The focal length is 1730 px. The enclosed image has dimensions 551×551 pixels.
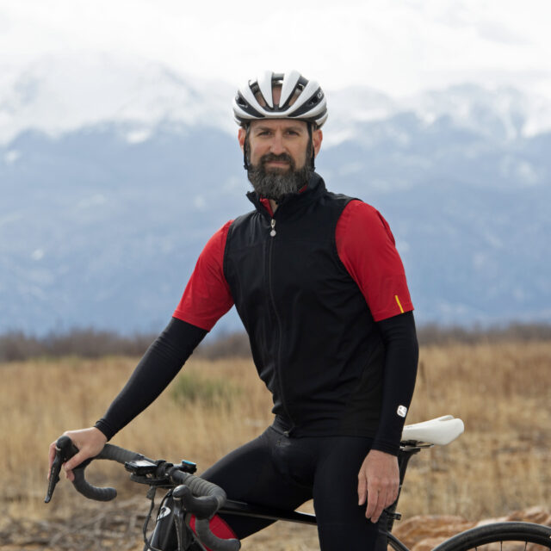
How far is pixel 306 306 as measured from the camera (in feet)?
16.8

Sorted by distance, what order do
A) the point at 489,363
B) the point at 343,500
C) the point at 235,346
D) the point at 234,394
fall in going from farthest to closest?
the point at 235,346
the point at 489,363
the point at 234,394
the point at 343,500

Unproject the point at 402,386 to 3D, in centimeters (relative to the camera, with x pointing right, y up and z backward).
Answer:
(36, -31, -489)

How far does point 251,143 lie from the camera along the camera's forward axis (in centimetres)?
565

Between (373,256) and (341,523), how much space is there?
2.54 feet

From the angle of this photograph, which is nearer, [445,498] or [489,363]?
[445,498]

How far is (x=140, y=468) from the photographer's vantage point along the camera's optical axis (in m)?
4.70

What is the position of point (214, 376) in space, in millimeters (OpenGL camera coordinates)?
(-1003, -1671, -28625)

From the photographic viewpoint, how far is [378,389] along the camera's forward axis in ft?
16.8

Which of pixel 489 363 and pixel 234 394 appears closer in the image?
pixel 234 394

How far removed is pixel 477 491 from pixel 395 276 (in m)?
8.29

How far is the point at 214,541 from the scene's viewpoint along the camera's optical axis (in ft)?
14.2

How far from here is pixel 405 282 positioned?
5.03m

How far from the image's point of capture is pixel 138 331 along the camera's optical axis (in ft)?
205

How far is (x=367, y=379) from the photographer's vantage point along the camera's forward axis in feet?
16.7

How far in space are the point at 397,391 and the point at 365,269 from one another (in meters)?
0.38

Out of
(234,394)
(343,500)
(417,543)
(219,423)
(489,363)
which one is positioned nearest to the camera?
(343,500)

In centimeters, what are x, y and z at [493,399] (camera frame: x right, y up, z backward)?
(310, -177, -2461)

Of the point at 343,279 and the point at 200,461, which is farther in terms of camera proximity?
the point at 200,461

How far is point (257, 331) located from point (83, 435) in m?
0.63

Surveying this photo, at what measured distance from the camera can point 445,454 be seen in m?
17.3

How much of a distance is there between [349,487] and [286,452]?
0.35 metres

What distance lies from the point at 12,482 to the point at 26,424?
456cm
